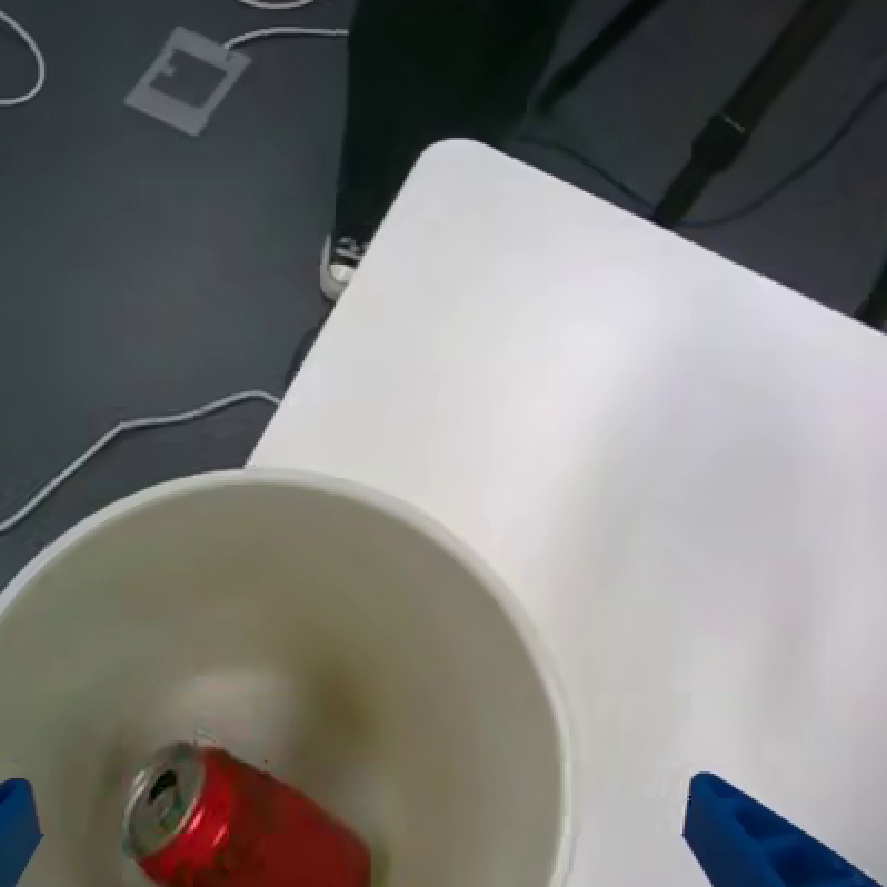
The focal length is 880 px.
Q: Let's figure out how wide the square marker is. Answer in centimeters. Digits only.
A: 14.9
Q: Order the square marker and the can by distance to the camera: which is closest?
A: can
